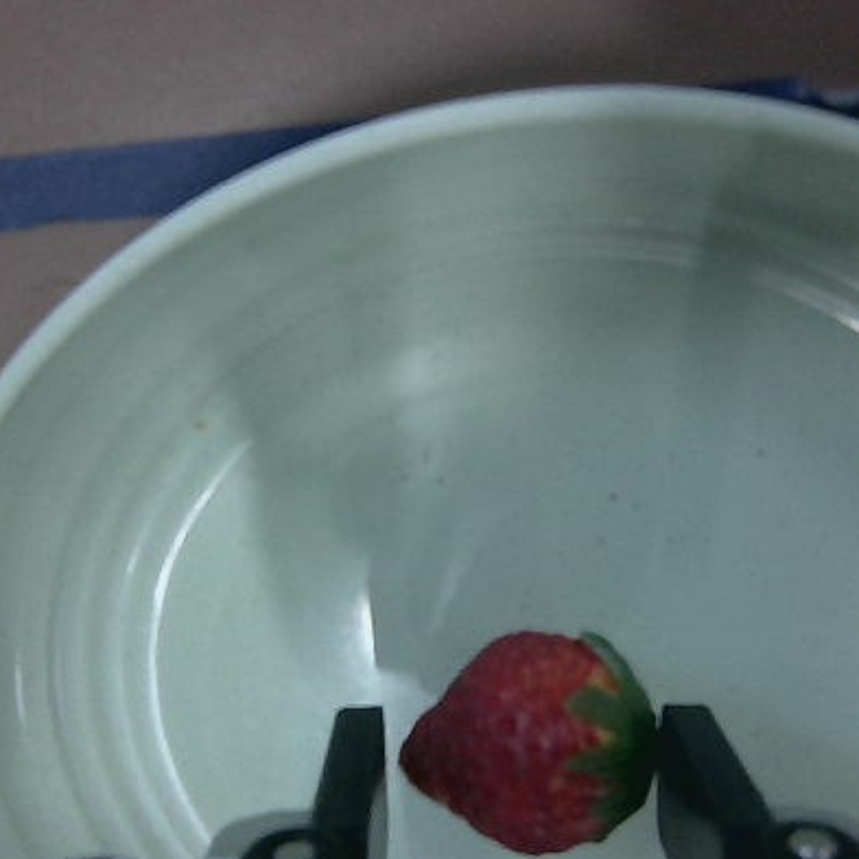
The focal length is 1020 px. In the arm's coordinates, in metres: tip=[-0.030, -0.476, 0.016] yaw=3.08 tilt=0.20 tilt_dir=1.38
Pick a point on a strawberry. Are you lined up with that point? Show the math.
Strawberry: pixel (534, 744)
Spot straight below the gripper: (526, 769)
Error right in the image ≈ 0.000 m
Error up in the image ≈ 0.016 m
Image right, in the arm's axes = (cos(yaw), sin(yaw)) = (cos(3.08), sin(3.08)) = (-0.998, 0.062)
Image up, in the arm's axes = (-sin(yaw), cos(yaw)) = (-0.062, -0.998)
Move = error right × image right + error up × image up = 0.000 × (-0.998, 0.062) + 0.016 × (-0.062, -0.998) = (-0.001, -0.016) m
Target = tip + move = (-0.030, -0.476) + (-0.001, -0.016) = (-0.031, -0.492) m
Length of the move = √((-0.001)² + (-0.016)²) = 0.016 m
Lined up (within 0.02 m)? 0.016 < 0.02, so yes
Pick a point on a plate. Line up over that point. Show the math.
Plate: pixel (728, 383)
Spot straight below the gripper: (526, 769)
Error right in the image ≈ 0.027 m
Error up in the image ≈ 0.060 m
Image right, in the arm's axes = (cos(yaw), sin(yaw)) = (cos(3.08), sin(3.08)) = (-0.998, 0.062)
Image up, in the arm's axes = (-sin(yaw), cos(yaw)) = (-0.062, -0.998)
Move = error right × image right + error up × image up = 0.027 × (-0.998, 0.062) + 0.060 × (-0.062, -0.998) = (-0.031, -0.058) m
Target = tip + move = (-0.030, -0.476) + (-0.031, -0.058) = (-0.061, -0.534) m
Length of the move = √((-0.031)² + (-0.058)²) = 0.066 m
Lined up before the move (within 0.02 m)? 0.066 ≥ 0.02, so no
